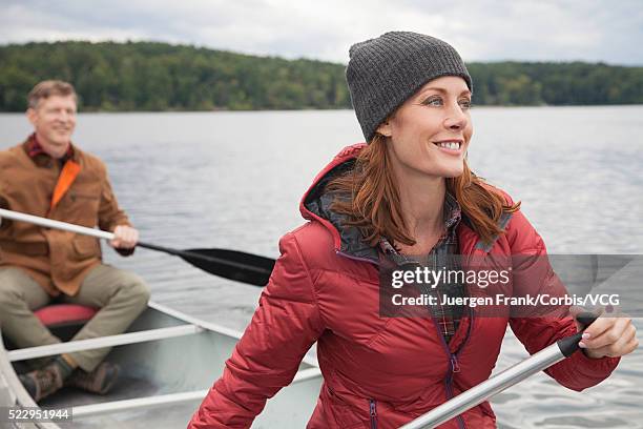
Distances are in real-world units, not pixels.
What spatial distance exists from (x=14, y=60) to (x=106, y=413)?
66.5 m

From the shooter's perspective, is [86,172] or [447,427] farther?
[86,172]

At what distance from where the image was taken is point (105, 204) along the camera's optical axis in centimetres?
573

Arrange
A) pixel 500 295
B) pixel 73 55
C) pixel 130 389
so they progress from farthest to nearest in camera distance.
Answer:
1. pixel 73 55
2. pixel 130 389
3. pixel 500 295

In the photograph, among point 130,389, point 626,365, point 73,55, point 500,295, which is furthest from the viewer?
point 73,55

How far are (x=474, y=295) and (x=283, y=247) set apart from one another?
1.69 feet

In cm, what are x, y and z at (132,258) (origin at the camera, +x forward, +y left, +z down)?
(1290, 305, 71)

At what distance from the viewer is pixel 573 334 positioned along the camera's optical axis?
80.9 inches

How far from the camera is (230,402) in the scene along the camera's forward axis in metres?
2.17

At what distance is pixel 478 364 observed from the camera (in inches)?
83.6

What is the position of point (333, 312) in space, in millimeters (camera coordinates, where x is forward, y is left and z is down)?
(2061, -31, 254)

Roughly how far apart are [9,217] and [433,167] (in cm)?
378

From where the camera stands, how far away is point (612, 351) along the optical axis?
6.23ft

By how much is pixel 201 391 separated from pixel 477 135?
47.9 meters

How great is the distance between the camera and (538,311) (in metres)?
2.16

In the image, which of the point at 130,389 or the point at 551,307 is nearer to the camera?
the point at 551,307

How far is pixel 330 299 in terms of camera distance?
2062mm

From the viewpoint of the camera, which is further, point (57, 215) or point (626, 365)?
point (626, 365)

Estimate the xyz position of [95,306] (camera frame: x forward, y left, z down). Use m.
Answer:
(5.32, 1.51, 0.61)

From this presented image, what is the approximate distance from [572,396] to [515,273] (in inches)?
181

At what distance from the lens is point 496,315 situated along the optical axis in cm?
208

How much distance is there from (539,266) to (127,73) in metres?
67.9

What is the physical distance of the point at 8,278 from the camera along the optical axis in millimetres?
4973
